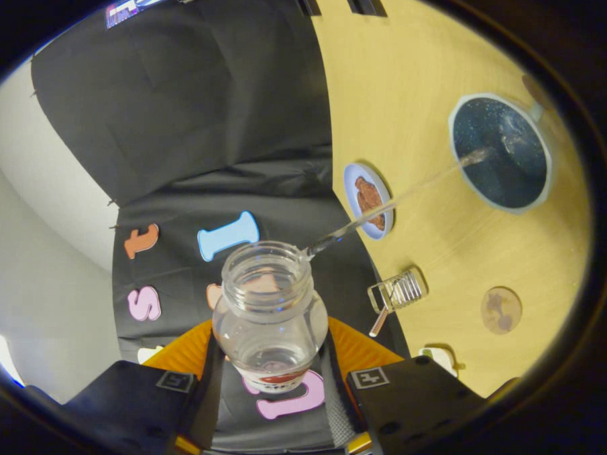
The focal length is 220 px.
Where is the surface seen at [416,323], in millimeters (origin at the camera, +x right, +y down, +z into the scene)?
(278, 255, 425)

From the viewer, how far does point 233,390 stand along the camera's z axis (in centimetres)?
56.6

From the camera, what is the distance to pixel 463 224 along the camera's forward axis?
0.240 metres

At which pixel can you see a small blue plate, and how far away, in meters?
(359,184), 0.532 meters

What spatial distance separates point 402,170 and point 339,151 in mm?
279

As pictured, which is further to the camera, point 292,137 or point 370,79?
point 292,137

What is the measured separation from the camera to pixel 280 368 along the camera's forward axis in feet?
0.299

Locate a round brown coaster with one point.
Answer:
(502, 310)

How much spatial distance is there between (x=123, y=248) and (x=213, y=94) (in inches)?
44.05

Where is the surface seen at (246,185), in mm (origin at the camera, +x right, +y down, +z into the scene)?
(-284, -248, 1069)

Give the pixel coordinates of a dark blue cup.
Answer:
(510, 184)

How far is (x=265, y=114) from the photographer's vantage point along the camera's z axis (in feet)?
2.984

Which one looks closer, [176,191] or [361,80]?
[361,80]

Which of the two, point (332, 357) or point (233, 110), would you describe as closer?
point (332, 357)

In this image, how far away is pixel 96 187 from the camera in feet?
3.167

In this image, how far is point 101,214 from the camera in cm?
114.3

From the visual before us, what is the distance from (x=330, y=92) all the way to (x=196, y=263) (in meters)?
0.894

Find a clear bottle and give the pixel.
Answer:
(269,311)

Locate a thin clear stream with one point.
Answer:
[371,216]

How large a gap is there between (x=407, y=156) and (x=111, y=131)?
1.310 meters

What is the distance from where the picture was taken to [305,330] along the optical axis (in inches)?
3.71

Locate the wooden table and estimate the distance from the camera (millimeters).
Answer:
(409, 105), 243 millimeters

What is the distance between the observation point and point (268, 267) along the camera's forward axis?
96 mm
